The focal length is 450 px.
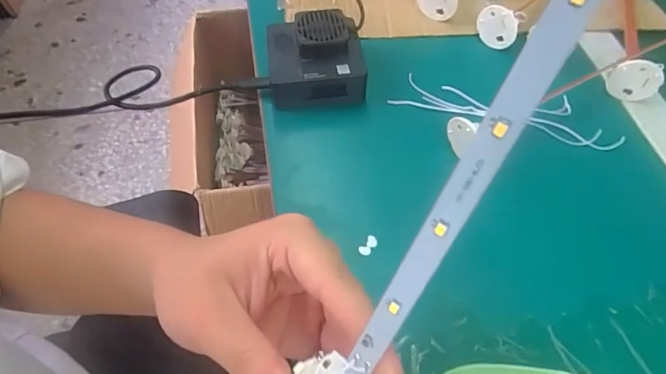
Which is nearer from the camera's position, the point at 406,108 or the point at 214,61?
the point at 406,108

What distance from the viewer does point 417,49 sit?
15.78 inches

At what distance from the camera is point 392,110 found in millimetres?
370

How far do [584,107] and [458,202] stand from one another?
1.025 feet

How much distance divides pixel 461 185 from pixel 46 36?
1876 millimetres

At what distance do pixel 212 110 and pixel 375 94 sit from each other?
945 mm

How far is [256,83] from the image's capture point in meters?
0.371

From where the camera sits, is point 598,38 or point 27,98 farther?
point 27,98

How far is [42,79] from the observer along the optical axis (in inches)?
58.33

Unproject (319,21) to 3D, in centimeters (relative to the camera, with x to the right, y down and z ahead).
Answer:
(-1.1, -13.7, 36.3)

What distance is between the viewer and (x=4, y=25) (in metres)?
1.622

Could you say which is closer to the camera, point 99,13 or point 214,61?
point 214,61

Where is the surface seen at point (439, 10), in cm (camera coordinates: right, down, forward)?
(10.0, -16.7, 41.6)

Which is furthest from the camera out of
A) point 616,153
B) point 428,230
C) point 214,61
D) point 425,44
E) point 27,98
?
point 27,98

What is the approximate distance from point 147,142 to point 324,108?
1.077m

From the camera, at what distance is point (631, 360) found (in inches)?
10.64

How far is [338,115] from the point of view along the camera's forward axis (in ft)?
1.217

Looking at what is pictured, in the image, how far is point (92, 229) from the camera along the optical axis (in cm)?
28.2

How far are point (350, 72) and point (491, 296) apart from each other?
7.49 inches

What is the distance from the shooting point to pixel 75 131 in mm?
1334

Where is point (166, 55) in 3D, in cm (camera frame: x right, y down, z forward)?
(-57.7, -46.2, 154.8)

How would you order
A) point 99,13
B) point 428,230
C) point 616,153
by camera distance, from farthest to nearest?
point 99,13, point 616,153, point 428,230

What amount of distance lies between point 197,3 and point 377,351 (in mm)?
1838
